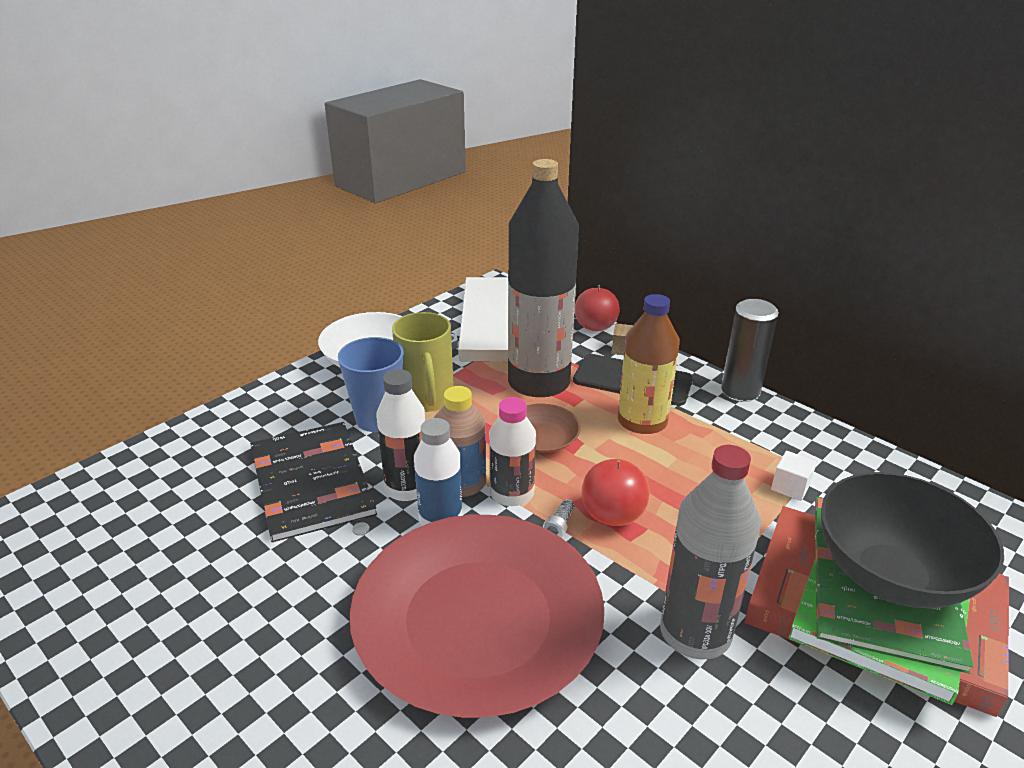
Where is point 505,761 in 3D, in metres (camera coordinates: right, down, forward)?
(-0.005, 0.315, 0.674)

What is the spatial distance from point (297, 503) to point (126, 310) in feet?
7.342

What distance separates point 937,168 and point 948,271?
0.456 ft

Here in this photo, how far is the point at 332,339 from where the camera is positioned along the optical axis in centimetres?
117.5

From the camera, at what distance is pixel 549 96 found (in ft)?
14.310

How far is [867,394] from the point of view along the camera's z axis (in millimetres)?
1244

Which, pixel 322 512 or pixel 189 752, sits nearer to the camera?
pixel 189 752

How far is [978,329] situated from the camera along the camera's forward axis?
3.572 ft

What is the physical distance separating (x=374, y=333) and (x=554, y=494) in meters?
0.422

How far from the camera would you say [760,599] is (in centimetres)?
77.9

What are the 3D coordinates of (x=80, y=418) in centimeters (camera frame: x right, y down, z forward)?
(-123.2, 9.9, 230.8)

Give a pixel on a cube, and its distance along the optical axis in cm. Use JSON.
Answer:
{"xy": [793, 475], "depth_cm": 92.3}

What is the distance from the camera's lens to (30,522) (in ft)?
2.955

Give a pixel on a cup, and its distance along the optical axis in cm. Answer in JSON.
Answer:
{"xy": [368, 382], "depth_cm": 98.0}

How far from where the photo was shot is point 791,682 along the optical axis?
29.04 inches

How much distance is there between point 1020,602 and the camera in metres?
0.815

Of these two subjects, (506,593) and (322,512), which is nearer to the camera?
(506,593)

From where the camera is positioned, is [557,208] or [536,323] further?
[536,323]
